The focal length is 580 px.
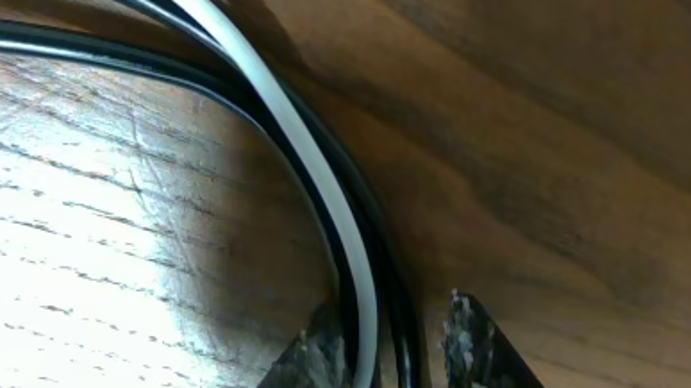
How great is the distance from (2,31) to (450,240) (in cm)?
7.3

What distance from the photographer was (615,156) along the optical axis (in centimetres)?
9.4

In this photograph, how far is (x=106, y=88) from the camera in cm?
8.4

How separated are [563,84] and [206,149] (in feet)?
0.19

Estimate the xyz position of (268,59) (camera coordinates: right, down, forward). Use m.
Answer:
(-0.011, -0.020, 0.085)

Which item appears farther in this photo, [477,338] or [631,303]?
[631,303]

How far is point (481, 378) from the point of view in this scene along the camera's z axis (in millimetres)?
73

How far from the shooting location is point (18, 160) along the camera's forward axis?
0.285 feet

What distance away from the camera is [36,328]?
9.5 cm

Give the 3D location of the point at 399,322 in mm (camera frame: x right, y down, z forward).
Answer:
(9, 21, 97)

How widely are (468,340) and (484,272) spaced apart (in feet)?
0.06

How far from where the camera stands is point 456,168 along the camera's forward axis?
9.3 centimetres

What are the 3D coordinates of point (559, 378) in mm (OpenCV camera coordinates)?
(40, 34, 107)

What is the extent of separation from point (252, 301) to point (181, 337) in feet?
0.04

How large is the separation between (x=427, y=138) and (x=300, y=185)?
21 mm

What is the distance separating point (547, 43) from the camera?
8.7 cm

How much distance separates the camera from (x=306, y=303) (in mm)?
98

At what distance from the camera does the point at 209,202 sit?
9.1 centimetres

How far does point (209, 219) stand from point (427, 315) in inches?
1.56
